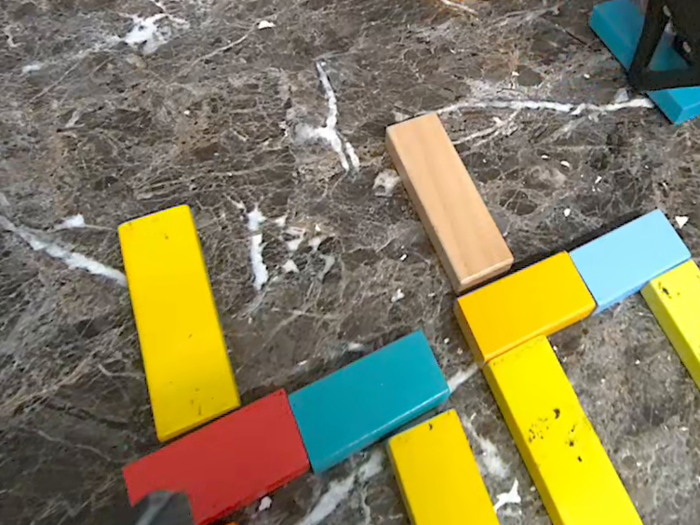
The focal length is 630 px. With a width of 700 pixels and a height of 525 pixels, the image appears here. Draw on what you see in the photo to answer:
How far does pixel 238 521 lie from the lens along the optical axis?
0.27m

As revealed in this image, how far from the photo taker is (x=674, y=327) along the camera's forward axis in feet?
0.92

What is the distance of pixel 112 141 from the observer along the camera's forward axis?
1.107 feet

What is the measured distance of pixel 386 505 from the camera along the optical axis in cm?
26.8

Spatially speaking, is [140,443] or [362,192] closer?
[140,443]

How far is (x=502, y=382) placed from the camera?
0.894 feet

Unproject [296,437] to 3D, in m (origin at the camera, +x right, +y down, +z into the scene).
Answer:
(-0.017, 0.060, 0.263)

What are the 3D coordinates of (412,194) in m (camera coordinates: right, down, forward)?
(0.033, -0.034, 0.318)

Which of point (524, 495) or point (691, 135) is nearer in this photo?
point (524, 495)

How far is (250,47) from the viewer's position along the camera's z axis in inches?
14.27

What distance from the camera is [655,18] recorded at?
11.13 inches

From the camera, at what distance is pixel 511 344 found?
0.28 meters

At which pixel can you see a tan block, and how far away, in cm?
(446, 200), 30.6 cm

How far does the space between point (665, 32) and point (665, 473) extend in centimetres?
22.3

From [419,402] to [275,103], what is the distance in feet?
0.56

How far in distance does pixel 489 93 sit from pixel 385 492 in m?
0.20

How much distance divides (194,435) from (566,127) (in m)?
0.23

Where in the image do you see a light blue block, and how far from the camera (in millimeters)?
[630, 256], 292 millimeters

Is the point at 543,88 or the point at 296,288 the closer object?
the point at 296,288
